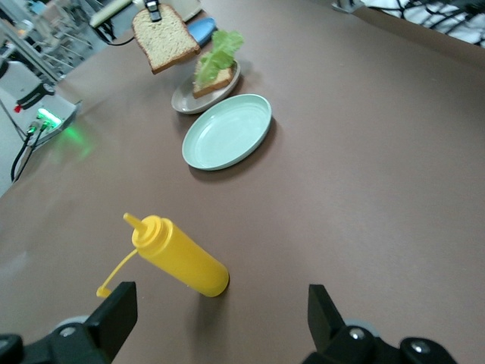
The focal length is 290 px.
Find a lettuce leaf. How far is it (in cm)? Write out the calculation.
Pixel: (226, 42)
Endpoints: (204, 84), (231, 31)
Size in the image = sqrt((231 - 204)^2 + (84 - 31)^2) = 59 px
Actual size ≈ 15.2 cm
Distance from the camera = focal length * actual size / size in the image = 290 * 15.2 / 59 = 74.7 cm
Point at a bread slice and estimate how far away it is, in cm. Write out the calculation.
Pixel: (167, 43)
Endpoints: (140, 46), (185, 24)
Size in the image = sqrt((185 - 140)^2 + (46 - 24)^2) = 50 px
Actual size ≈ 13.4 cm
Distance from the camera = focal length * actual size / size in the image = 290 * 13.4 / 50 = 77.7 cm
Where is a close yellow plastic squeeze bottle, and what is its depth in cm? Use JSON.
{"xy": [157, 239], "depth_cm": 29.6}
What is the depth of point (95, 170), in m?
0.784
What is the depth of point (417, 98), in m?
0.440
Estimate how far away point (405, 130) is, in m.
0.416
